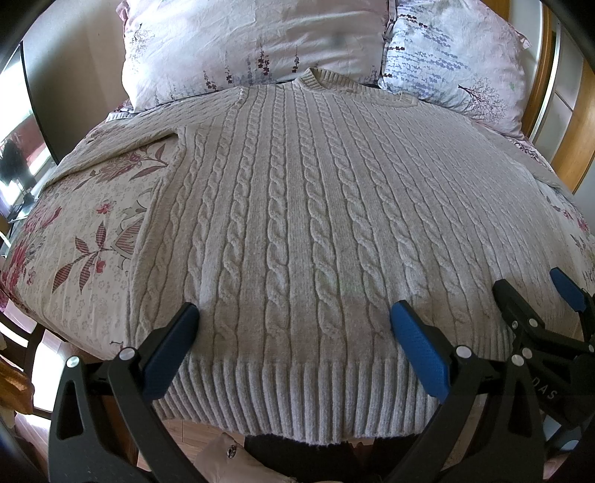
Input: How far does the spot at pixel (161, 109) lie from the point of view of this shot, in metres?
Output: 0.327
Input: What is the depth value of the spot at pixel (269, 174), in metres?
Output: 0.174
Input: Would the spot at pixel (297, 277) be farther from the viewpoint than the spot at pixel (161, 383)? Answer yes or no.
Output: Yes
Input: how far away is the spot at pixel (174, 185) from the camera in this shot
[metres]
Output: 0.171
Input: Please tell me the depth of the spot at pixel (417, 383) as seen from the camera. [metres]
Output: 0.084
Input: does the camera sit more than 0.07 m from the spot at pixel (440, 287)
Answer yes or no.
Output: Yes
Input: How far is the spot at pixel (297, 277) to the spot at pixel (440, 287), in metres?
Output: 0.084
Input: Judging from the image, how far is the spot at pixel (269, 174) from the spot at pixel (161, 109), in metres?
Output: 0.347
